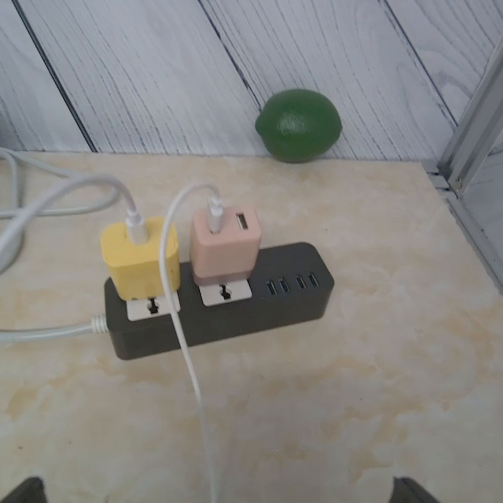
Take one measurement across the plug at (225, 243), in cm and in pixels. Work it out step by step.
Real span: about 4.6 cm
Edges: (222, 208), (230, 283)
Span in pixels = sqrt((230 - 222)^2 + (283 - 208)^2) = 75 px
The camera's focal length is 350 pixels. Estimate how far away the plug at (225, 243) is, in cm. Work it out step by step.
Depth = focal length * real span / span in pixels = 350 * 4.6 / 75 = 21.5 cm
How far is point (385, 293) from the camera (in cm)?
27.4
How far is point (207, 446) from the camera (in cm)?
19.4
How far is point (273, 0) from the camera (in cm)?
29.4
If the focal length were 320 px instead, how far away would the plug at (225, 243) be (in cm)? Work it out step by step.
Depth = focal length * real span / span in pixels = 320 * 4.6 / 75 = 19.6 cm
